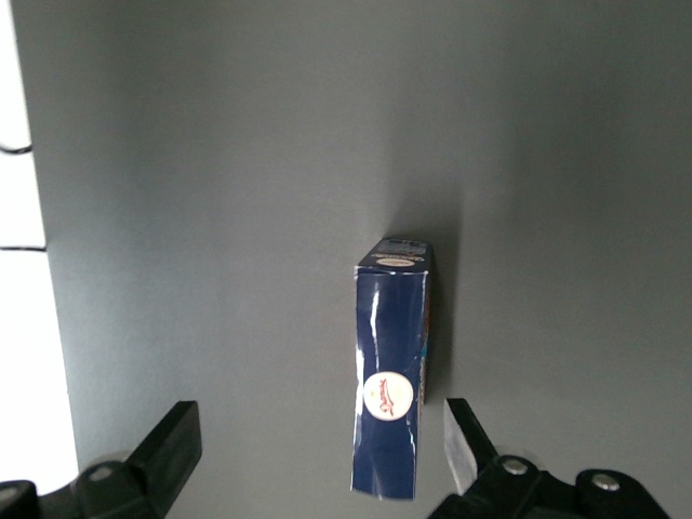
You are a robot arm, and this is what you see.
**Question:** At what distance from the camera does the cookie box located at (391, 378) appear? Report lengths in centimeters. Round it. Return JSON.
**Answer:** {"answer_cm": 23}

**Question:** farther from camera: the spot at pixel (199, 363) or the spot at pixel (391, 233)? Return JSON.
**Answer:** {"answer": "spot at pixel (199, 363)"}

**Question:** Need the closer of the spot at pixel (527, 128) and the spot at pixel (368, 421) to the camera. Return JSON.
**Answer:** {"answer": "spot at pixel (368, 421)"}

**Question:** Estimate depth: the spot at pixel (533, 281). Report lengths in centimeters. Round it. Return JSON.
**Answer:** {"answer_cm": 33}

